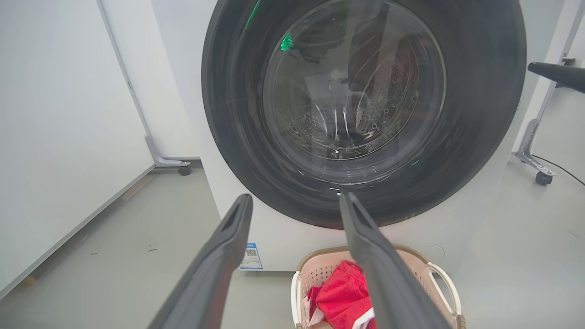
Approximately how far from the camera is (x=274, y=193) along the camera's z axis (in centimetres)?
39.9

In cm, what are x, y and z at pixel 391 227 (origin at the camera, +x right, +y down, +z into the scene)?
(19.4, 13.2, 43.9)

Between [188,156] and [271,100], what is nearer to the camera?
[271,100]

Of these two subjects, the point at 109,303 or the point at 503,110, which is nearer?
the point at 503,110

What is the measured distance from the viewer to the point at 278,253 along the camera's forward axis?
1.677 feet

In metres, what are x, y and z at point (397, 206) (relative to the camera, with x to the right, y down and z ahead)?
(0.171, 0.075, 0.366)

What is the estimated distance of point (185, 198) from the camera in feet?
2.931

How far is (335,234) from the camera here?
46.2 cm

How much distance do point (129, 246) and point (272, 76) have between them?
0.709 m

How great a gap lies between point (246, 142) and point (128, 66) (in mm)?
749

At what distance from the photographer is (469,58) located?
271mm

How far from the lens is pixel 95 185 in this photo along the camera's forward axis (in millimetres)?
706

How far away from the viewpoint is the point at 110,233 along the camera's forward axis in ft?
2.438

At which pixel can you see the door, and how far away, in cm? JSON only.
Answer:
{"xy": [480, 114], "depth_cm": 29.0}

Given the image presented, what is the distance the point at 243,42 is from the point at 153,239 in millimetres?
687

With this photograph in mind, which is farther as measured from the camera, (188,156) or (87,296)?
(188,156)

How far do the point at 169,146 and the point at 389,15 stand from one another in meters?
0.962

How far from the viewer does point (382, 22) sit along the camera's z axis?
296 mm
